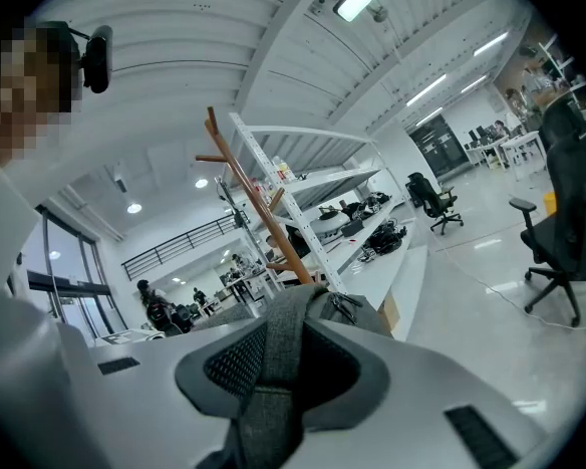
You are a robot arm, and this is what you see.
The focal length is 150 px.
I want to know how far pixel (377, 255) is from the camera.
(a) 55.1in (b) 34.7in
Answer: a
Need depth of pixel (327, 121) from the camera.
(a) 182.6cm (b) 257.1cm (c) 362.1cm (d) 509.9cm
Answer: b
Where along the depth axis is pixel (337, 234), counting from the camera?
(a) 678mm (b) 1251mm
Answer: b
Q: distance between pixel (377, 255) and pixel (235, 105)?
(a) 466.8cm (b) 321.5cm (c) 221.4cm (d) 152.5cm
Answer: c
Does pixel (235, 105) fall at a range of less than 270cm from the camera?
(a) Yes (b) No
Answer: a
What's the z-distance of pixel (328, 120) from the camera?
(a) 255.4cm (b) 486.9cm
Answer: a
